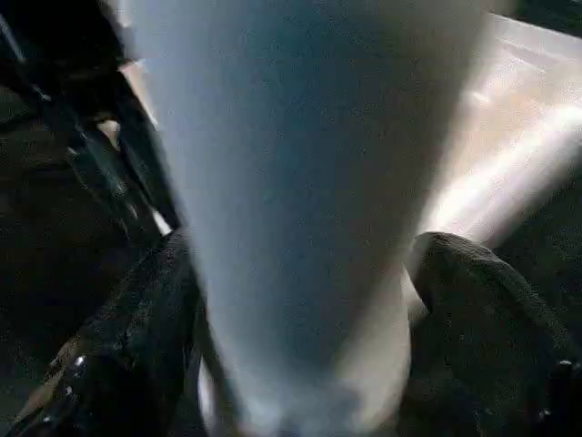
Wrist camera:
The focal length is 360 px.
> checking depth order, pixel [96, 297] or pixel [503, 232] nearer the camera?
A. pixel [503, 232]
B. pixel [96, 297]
B
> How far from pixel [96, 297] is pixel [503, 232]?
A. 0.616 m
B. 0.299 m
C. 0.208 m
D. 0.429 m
C
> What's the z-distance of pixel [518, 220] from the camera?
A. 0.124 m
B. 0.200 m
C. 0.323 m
B
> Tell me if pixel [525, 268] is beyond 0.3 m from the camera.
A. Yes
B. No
B
